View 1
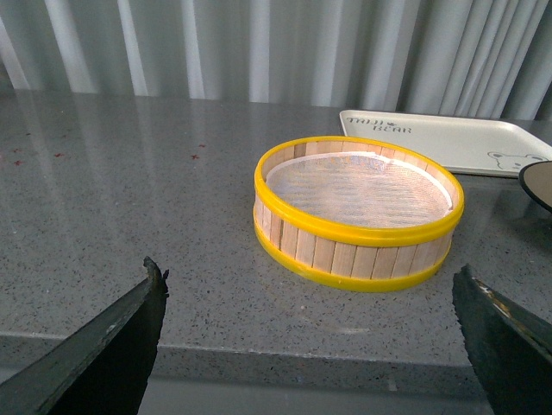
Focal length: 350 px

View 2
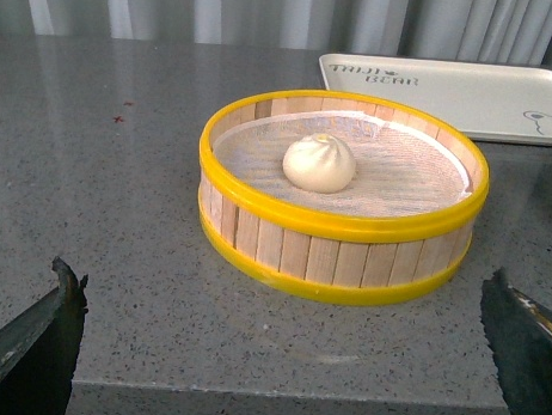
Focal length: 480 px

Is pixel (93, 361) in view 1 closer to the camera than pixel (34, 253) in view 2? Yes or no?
yes
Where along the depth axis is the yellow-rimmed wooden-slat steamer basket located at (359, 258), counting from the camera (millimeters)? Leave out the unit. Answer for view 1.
298
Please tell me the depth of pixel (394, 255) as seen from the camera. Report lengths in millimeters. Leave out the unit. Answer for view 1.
297
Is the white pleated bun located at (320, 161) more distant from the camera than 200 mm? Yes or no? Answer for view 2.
yes
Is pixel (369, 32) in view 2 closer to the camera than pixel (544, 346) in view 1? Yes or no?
no
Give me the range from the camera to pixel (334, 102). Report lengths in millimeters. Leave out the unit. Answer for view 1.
821
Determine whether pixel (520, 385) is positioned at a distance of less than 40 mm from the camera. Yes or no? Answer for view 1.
no
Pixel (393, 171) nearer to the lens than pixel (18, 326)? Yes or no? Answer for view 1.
no
